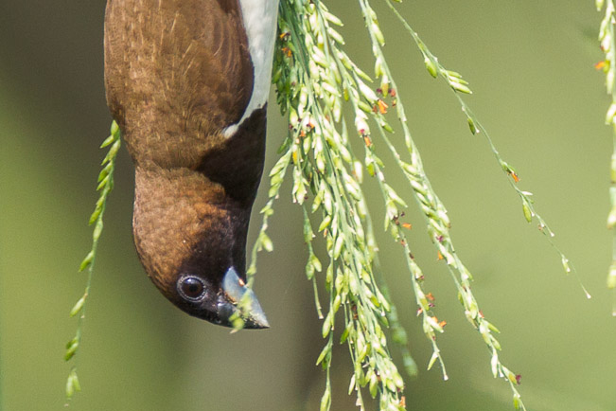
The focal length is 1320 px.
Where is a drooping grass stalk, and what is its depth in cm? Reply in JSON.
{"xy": [93, 252], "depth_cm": 18.5}
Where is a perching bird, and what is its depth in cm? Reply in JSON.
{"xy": [201, 8], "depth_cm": 21.3}
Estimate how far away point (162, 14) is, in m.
0.21
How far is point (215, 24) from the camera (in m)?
0.21
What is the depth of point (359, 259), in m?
0.18
